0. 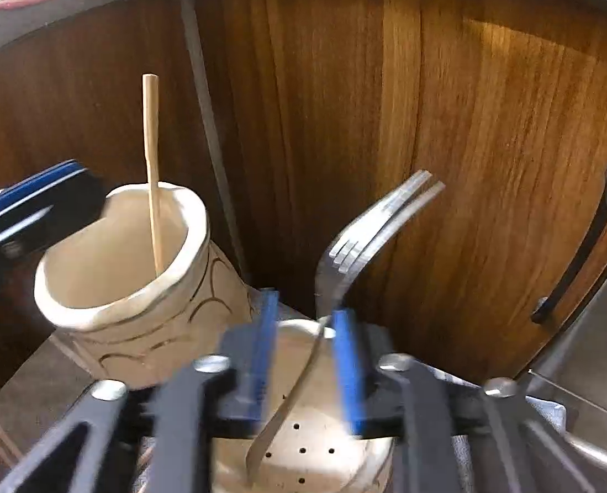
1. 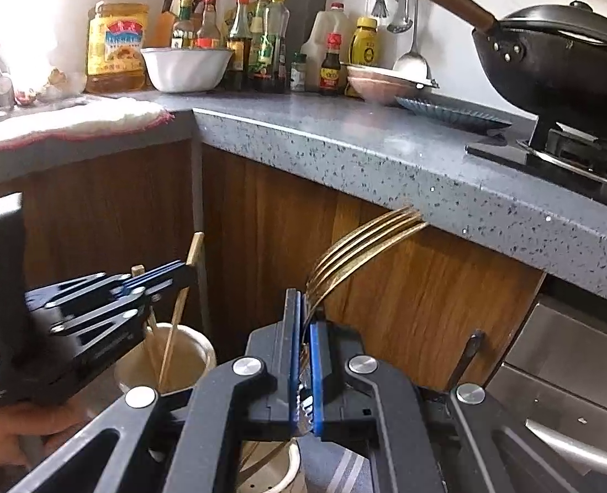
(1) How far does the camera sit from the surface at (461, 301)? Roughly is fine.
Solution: Approximately 289 mm.
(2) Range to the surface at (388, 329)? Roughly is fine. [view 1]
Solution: Approximately 358 mm.
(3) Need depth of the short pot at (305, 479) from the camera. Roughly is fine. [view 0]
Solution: Approximately 158 mm.
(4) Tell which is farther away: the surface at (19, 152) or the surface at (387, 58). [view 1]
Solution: The surface at (387, 58).
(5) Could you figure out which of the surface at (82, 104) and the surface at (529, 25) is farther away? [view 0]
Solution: The surface at (82, 104).
